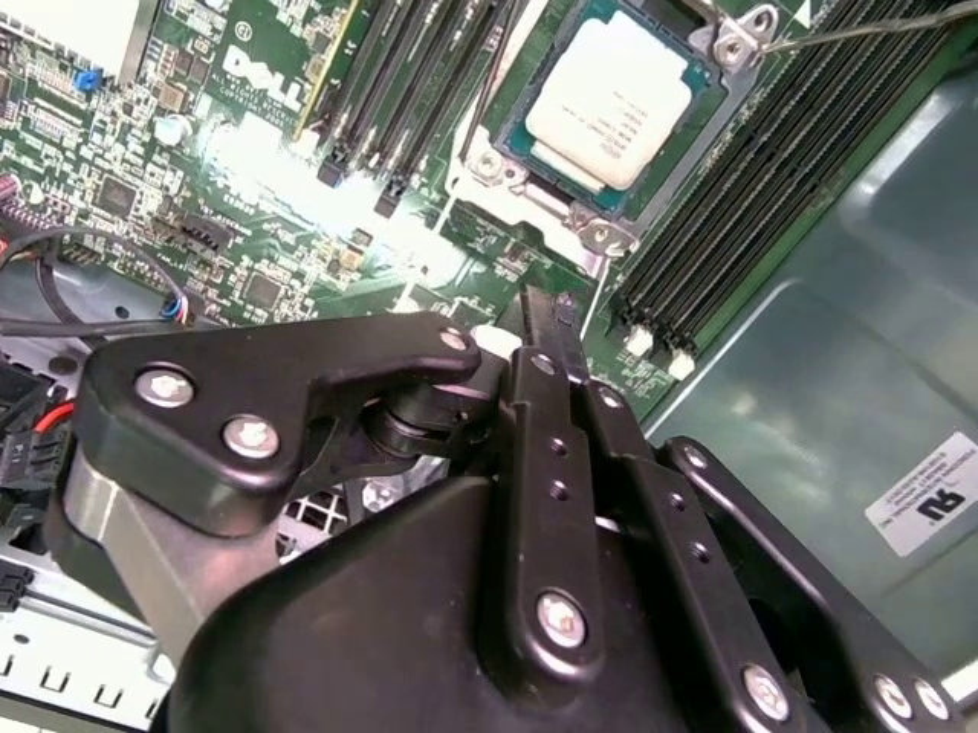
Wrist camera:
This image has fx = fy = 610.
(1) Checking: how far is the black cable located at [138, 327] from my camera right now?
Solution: ~22.2 centimeters
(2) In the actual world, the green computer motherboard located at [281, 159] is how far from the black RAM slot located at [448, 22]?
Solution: ~7.2 centimeters
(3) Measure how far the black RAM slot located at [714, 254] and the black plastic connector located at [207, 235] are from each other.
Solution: ~18.5 centimeters
